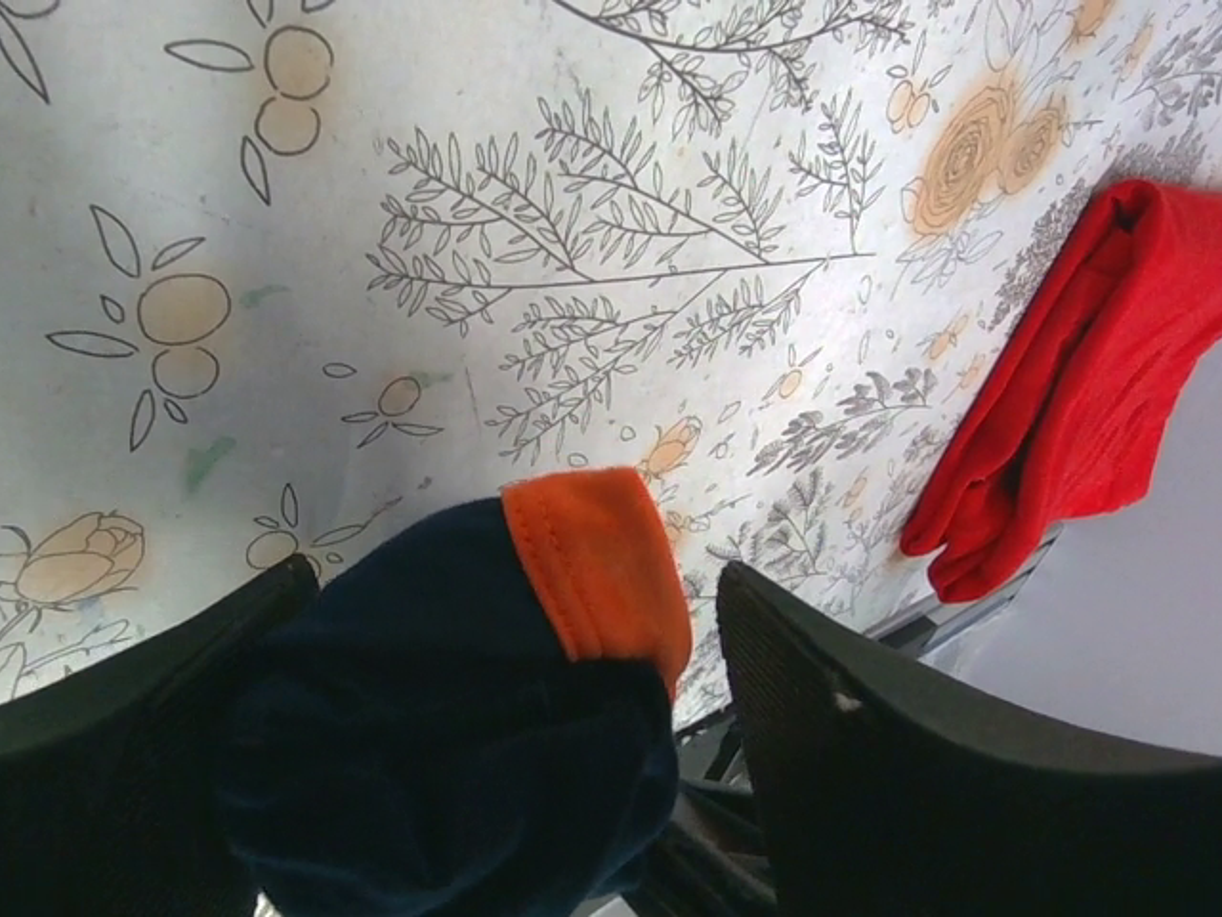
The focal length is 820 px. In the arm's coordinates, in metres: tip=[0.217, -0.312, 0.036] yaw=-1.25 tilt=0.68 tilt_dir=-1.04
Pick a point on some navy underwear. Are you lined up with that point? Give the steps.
Navy underwear: pixel (443, 707)
Going straight down, the gripper lands at: (430, 483)
Gap right in the picture ≈ -0.032 m
Gap up in the picture ≈ 0.020 m (measured in the arm's xy plane; from this camera angle, the point appears below the landing spot)
Picture right, in the arm's axes = (cos(yaw), sin(yaw)) = (cos(-1.25), sin(-1.25)) = (0.315, -0.949)
Picture up, in the arm's axes = (-sin(yaw), cos(yaw)) = (0.949, 0.315)
Move = gap right × picture right + gap up × picture up = -0.032 × (0.315, -0.949) + 0.020 × (0.949, 0.315) = (0.009, 0.037) m
New position = tip + move = (0.217, -0.312) + (0.009, 0.037) = (0.226, -0.275) m
Distance to move = √(0.009² + 0.037²) = 0.038 m
Lined up (within 0.02 m)? 0.038 ≥ 0.02, so no
